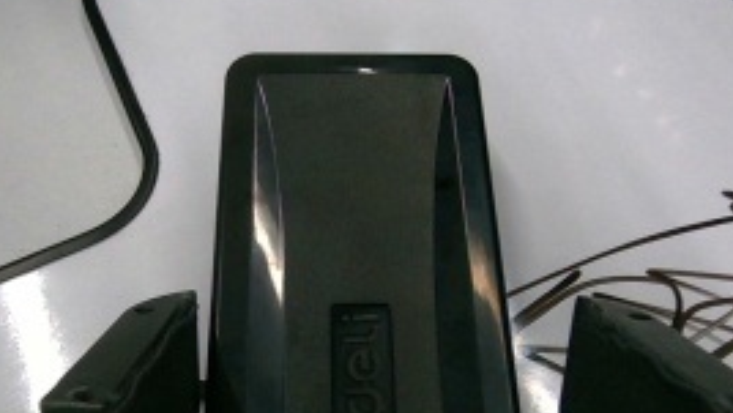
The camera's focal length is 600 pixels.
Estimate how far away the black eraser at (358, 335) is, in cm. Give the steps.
True size ≈ 4.8 cm
Opposite edges: (211, 335), (510, 335)
Size in pixels = 510 − 211 = 299 px
Depth = focal length × true size ÷ size in pixels = 600 × 4.8 ÷ 299 = 9.6 cm
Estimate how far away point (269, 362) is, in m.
0.095
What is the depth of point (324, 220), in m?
0.103
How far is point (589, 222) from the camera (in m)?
0.136
